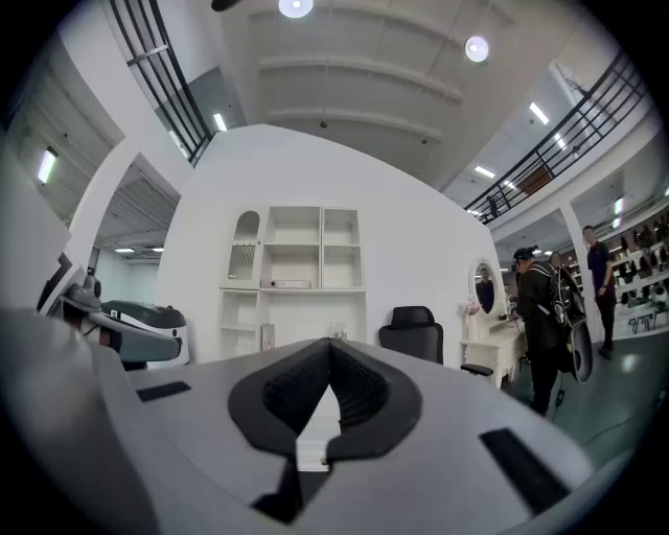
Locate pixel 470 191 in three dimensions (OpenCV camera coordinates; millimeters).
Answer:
(4681, -2422, 4093)

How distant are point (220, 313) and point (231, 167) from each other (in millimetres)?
1682

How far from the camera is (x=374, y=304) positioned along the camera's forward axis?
1246 millimetres

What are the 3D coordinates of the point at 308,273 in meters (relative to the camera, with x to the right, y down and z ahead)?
(-0.199, 0.085, 1.277)

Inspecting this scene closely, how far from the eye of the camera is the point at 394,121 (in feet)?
11.66

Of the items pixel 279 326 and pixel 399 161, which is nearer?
pixel 279 326

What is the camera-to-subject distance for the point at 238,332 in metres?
1.08

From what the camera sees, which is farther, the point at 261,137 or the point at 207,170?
the point at 261,137

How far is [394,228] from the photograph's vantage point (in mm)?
1485

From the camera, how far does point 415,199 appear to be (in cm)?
165.2

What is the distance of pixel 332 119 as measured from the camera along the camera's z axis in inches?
137.46

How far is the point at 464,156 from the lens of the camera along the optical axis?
127.28 inches

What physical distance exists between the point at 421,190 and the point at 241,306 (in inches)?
90.26

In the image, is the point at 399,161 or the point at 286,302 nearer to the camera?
the point at 286,302

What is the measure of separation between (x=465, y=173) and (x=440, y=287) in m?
4.94

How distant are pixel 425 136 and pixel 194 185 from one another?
19.276ft

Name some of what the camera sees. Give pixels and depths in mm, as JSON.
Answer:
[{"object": "hutch", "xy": [293, 272], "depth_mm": 1268}]

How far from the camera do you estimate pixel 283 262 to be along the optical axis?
1.28 m
